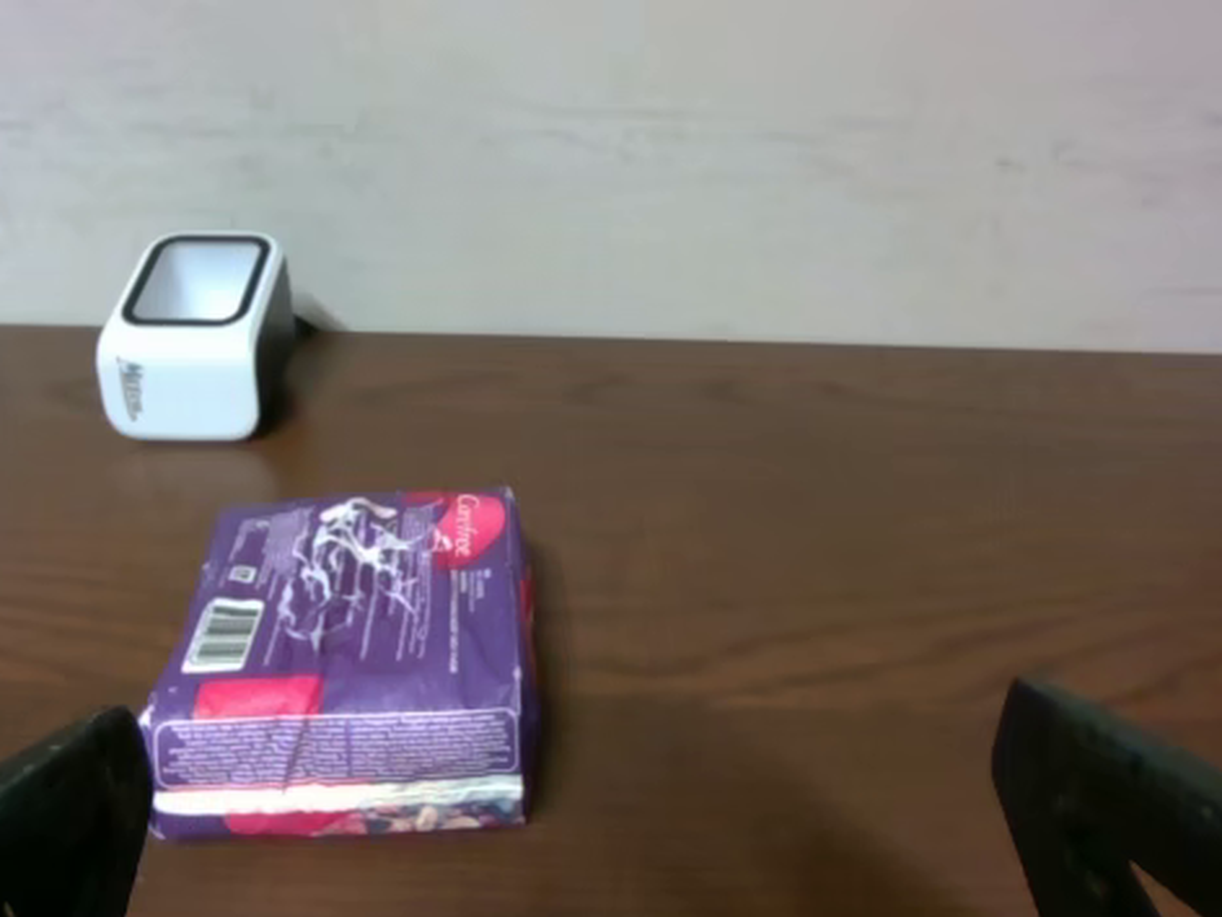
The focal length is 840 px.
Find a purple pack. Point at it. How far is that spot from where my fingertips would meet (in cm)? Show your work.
Where the fingertips would meet: at (552, 771), depth ≈ 9.5 cm
Purple pack: at (340, 716), depth ≈ 24.3 cm
Ahead = object depth - fingertip depth = 24.3 - 9.5 = 14.8 cm
Right of the fingertips ≈ -6.2 cm
Down from the fingertips ≈ 3.8 cm
Straight-line distance = √(ahead² + right² + down²) = √(14.8² + (-6.2)² + 3.8²) = 16.5 cm
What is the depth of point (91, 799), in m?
0.085
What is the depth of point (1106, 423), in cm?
50.6
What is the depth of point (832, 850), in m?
0.265
